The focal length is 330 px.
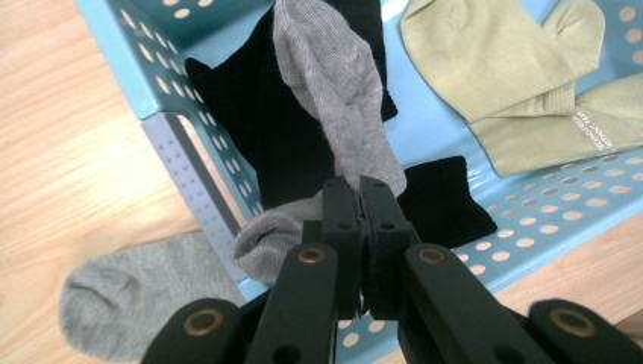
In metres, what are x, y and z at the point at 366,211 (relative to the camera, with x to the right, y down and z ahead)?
(0.012, 0.008, 0.091)

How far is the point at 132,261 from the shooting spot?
0.662ft

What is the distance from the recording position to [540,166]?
223mm

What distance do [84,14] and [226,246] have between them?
0.106 m

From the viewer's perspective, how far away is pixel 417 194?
0.735ft

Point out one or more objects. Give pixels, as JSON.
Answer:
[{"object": "grey sock", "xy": [334, 99]}]

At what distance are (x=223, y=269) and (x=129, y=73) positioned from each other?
0.436 ft

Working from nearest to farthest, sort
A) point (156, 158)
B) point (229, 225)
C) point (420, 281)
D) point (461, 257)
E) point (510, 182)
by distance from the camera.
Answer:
point (420, 281)
point (229, 225)
point (461, 257)
point (156, 158)
point (510, 182)

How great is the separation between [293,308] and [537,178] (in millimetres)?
231

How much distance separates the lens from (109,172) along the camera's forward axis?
0.210m

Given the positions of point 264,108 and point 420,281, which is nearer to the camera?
point 420,281

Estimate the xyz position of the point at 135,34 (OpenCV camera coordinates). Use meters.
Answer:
(-0.080, -0.064, 0.140)

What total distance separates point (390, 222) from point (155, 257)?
17.5 centimetres

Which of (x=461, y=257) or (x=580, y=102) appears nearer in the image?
(x=461, y=257)

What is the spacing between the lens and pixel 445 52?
219 mm

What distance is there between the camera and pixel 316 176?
20.4cm

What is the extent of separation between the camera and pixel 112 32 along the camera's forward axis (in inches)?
5.00

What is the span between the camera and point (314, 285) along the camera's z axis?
0.062 metres
